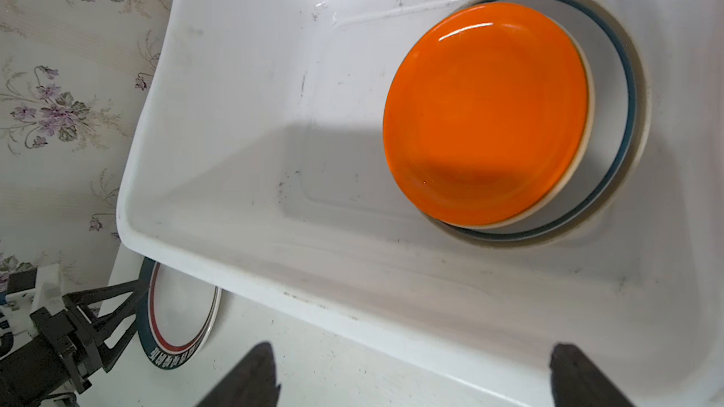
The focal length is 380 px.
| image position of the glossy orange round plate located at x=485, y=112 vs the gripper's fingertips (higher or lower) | higher |
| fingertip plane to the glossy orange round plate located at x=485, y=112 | 193 mm |
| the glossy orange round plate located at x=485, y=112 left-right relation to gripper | right |
